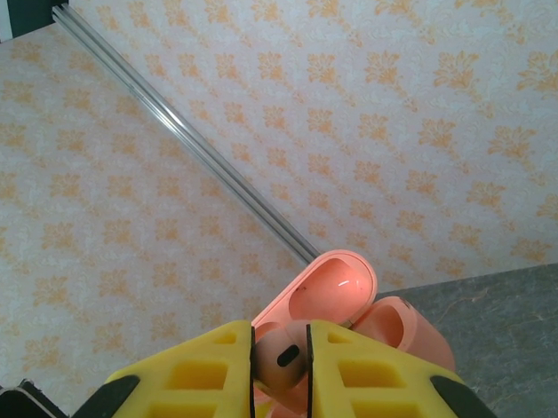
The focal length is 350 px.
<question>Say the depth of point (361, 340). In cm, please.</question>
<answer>about 7.8 centimetres</answer>
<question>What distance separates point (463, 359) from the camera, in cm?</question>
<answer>about 53.1 centimetres</answer>
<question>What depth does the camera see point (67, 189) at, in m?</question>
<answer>about 0.636 metres</answer>
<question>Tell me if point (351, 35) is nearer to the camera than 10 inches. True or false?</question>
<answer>false</answer>
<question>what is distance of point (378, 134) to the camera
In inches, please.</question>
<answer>about 21.9 inches</answer>
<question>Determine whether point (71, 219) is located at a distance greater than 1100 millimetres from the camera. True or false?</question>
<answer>false</answer>
